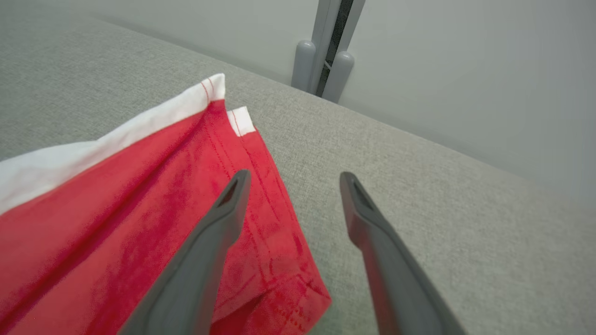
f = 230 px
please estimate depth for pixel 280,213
5.8 in
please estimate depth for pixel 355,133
8.0 in
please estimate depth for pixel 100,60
7.5 in
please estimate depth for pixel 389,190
6.8 in
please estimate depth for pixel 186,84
7.7 in
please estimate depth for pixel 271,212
5.7 in
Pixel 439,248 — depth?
6.1 in
